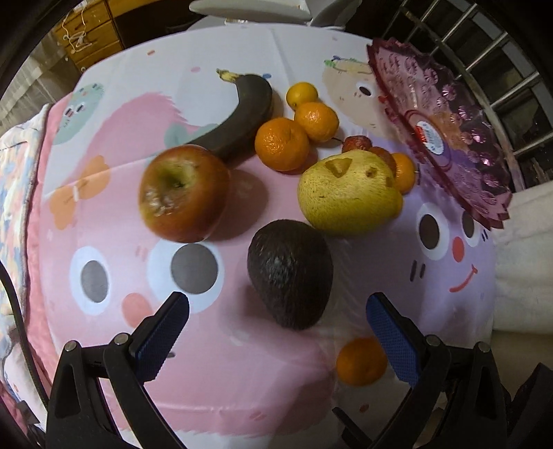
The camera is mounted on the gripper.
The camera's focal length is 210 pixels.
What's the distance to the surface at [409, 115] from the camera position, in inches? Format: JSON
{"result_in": 8.4}
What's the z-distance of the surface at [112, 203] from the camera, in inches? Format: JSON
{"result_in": 6.3}
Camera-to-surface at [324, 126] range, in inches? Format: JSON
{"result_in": 6.3}
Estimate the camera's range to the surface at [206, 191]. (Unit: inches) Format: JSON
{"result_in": 4.6}
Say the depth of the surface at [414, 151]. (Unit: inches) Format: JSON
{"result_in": 6.1}
